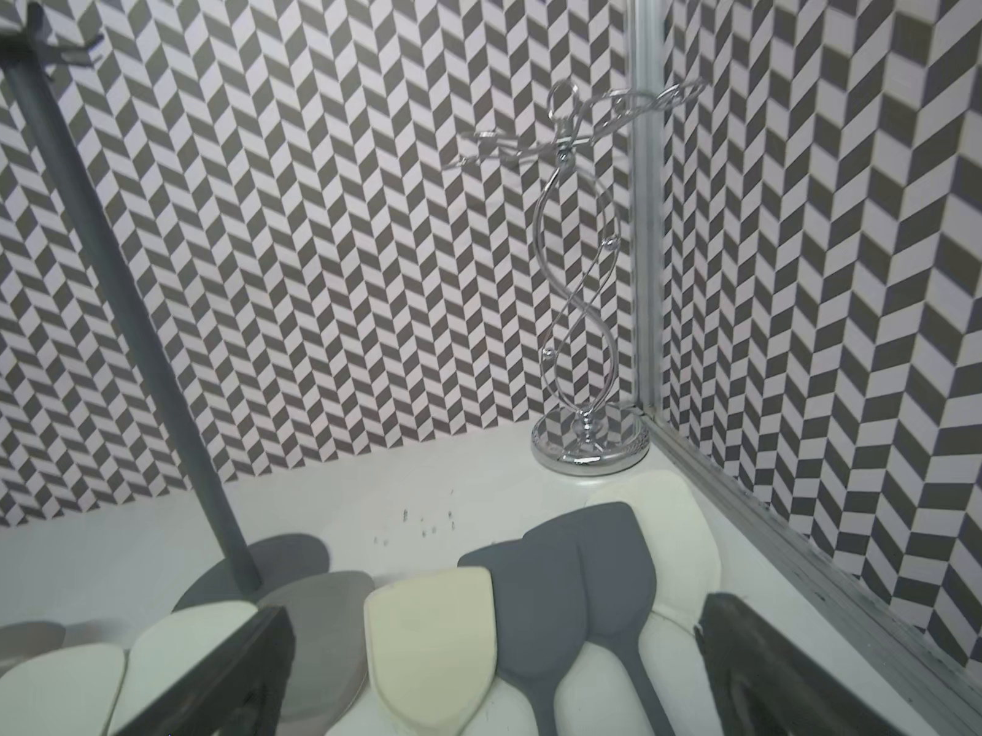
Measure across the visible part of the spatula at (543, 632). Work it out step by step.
Actual span ≈ 6.2 cm
Opposite edges: (498, 649), (587, 617)
Span in the image = √((587 - 498)² + (649 - 617)²) = 95 px
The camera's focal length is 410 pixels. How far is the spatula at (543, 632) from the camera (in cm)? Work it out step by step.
Distance from the camera = focal length × actual span / span in the image = 410 × 6.2 / 95 = 26.8 cm
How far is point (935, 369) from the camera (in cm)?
26.0
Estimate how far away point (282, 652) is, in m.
0.091
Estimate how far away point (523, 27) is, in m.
0.469
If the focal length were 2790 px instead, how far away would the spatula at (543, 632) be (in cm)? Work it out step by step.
Distance from the camera = focal length × actual span / span in the image = 2790 × 6.2 / 95 = 182.1 cm
